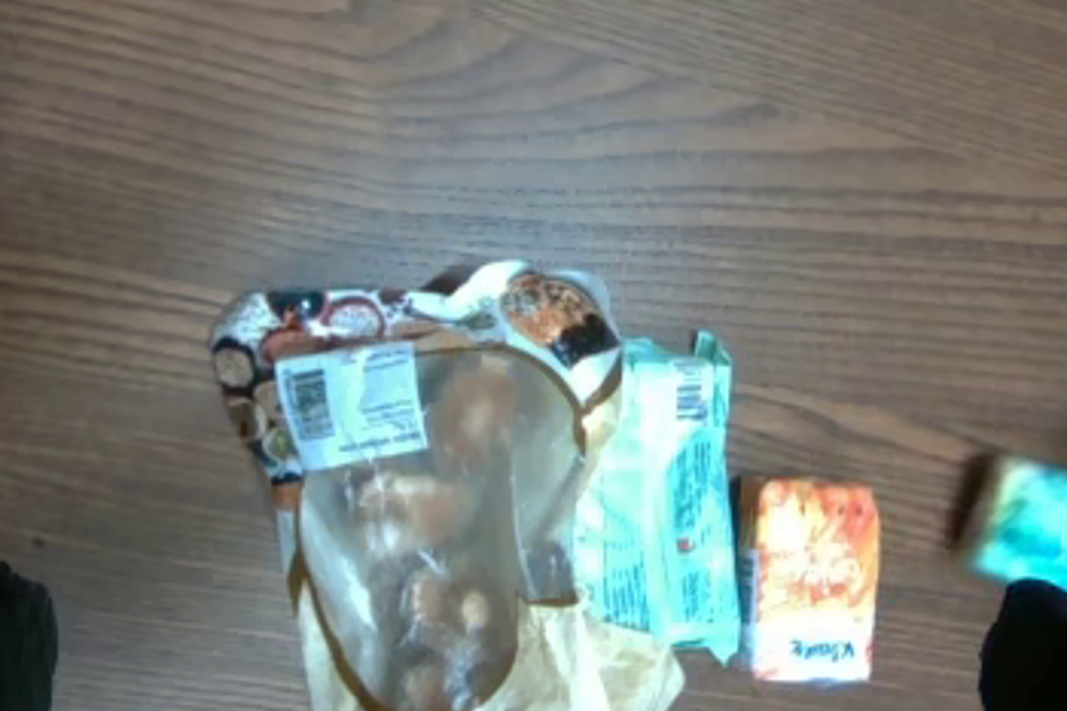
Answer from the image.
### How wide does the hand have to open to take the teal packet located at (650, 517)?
Something like 5.6 cm.

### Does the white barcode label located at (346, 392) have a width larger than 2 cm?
yep

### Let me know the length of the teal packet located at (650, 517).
Best guess, 10.8 cm.

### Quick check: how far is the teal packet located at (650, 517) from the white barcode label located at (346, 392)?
Just about 12.6 cm.

